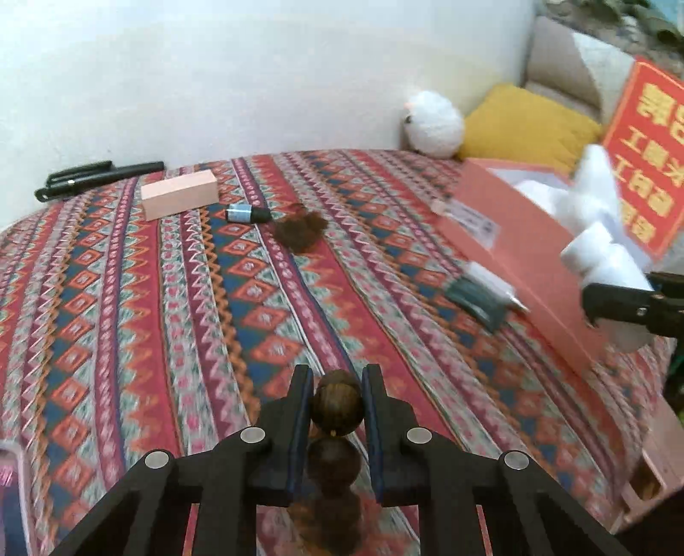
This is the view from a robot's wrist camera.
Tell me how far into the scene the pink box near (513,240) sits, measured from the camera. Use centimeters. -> 35.8
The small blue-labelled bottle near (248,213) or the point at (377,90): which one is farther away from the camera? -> point at (377,90)
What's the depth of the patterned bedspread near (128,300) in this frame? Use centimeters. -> 28.6
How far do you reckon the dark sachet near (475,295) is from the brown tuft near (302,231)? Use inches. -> 9.1
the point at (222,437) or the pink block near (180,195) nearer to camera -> point at (222,437)
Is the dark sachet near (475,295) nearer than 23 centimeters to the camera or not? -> no
